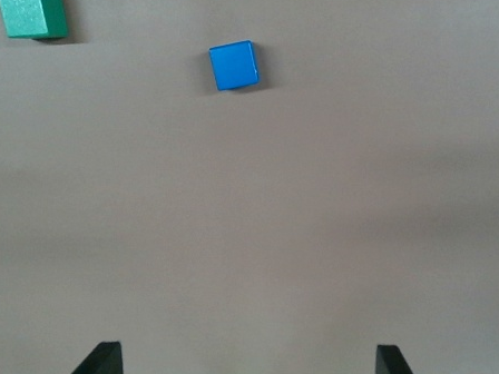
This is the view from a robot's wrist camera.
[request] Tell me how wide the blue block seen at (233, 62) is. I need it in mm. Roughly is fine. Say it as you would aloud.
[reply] Fifty millimetres.
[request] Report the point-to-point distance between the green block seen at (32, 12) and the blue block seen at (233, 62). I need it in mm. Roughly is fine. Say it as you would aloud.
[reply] Two hundred twenty-nine millimetres.
